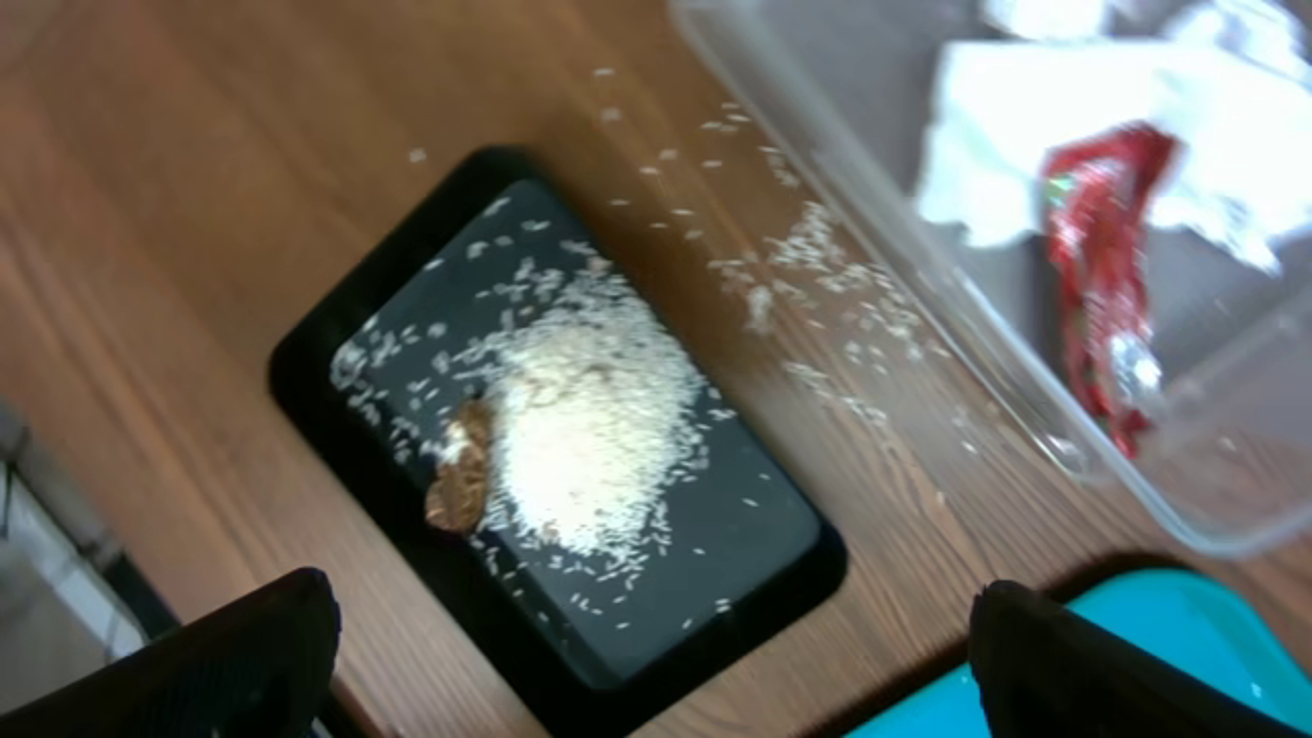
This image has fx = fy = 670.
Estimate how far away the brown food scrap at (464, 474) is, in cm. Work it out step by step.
Physical size ≈ 6.9 cm
Endpoints: (447, 529), (486, 404)
Apparent size = √((486 - 447)² + (529 - 404)²) = 131 px
Distance from the camera = focal length · physical size / apparent size = 670 · 6.9 / 131 = 35.3 cm
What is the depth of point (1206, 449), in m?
0.318
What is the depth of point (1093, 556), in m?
0.333
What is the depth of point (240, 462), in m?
0.398
